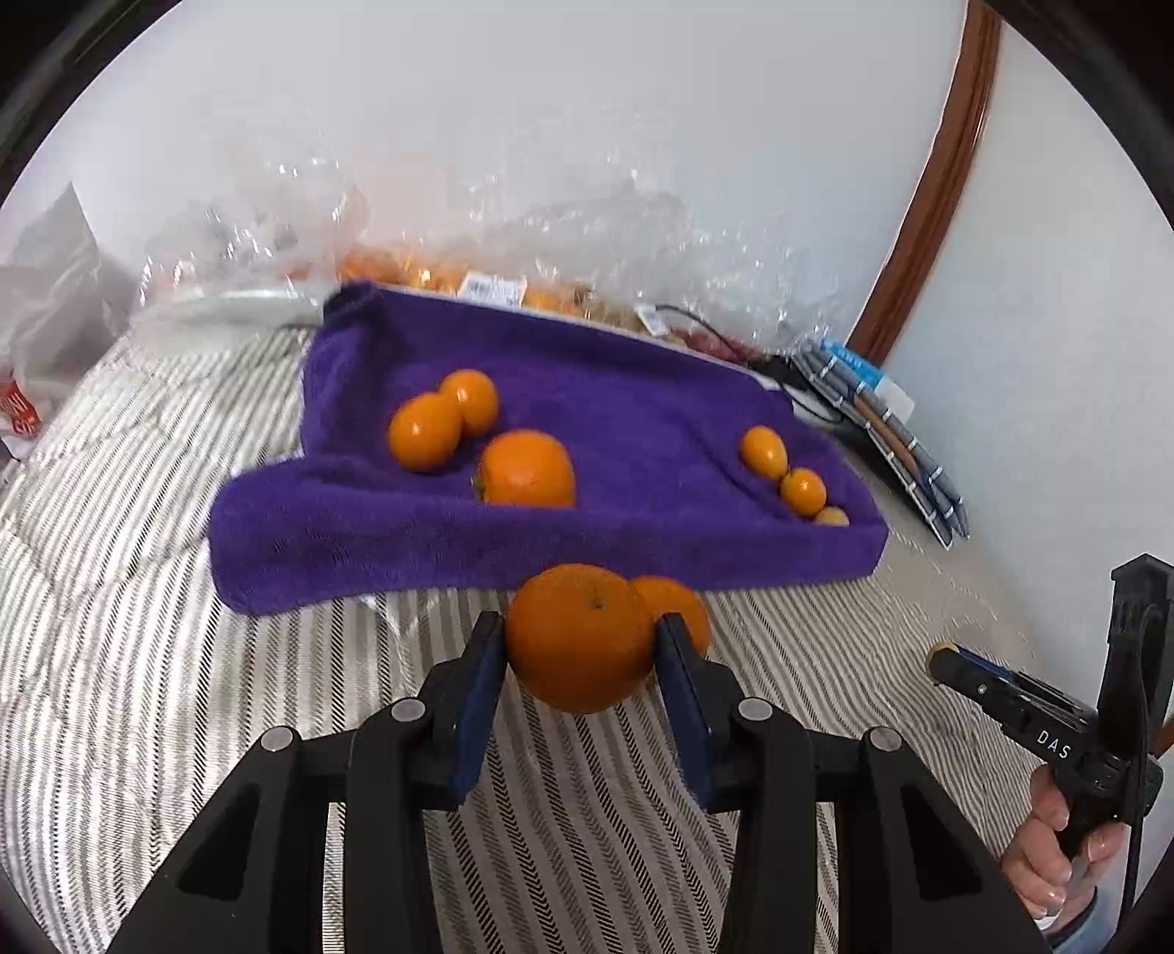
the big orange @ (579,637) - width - 3.7cm
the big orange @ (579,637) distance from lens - 10.5cm
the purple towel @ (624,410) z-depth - 30.7cm
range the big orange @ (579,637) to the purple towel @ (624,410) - 22.7cm
